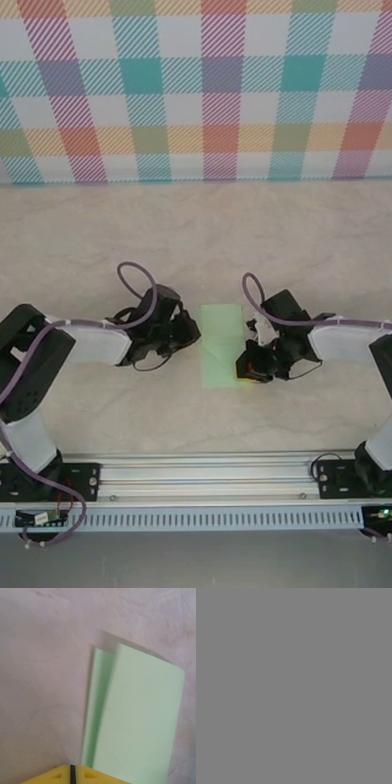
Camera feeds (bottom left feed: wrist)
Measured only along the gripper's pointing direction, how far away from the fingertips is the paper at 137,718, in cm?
4.3 cm
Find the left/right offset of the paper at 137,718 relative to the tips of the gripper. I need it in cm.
right by 4.4 cm
